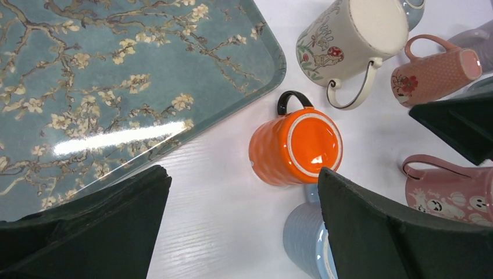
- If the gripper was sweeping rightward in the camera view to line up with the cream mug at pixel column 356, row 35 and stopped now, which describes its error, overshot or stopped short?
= stopped short
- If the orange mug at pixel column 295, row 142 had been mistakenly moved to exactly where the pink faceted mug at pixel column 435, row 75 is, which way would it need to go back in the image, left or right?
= left
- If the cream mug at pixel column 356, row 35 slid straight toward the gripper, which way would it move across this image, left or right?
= left
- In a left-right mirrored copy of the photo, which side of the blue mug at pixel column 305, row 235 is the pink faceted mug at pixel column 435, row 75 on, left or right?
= left
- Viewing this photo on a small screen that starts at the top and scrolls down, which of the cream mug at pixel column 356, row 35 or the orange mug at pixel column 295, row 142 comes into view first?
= the cream mug
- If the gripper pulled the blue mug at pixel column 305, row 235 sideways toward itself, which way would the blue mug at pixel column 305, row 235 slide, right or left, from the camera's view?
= left
